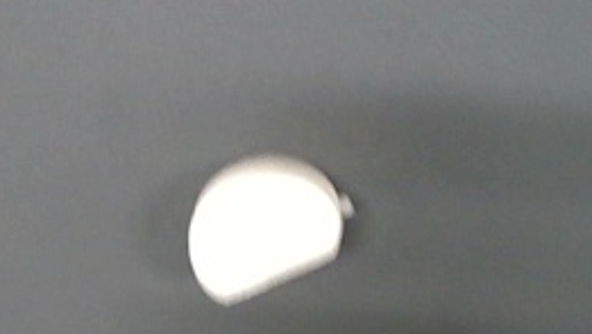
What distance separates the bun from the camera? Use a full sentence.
From the lens, the bun is about 35.6 centimetres away.
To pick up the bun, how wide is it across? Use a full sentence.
For the bun, the width is 6.6 centimetres.
